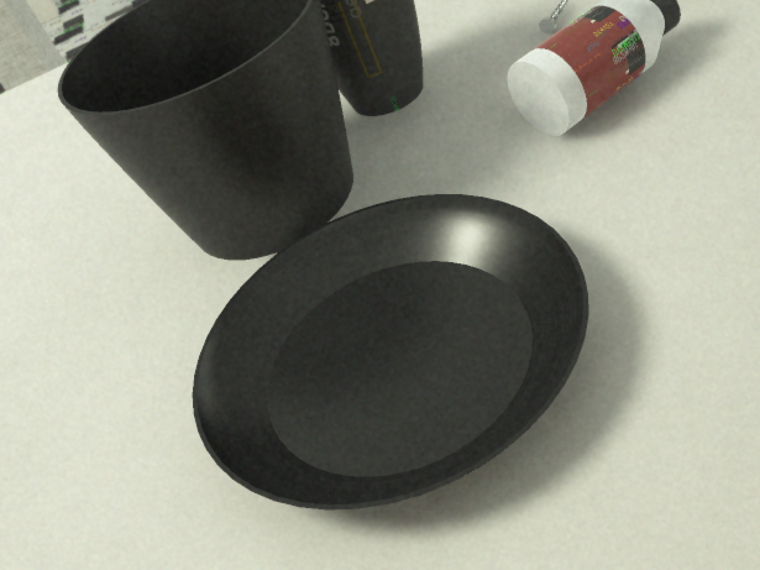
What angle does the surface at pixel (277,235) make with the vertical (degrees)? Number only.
12
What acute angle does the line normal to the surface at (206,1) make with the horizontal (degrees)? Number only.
8
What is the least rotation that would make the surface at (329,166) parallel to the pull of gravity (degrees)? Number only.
11
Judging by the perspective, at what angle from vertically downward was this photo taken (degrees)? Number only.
50
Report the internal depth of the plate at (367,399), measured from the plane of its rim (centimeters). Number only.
2.3
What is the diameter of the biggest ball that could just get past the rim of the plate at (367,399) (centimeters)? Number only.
19.6
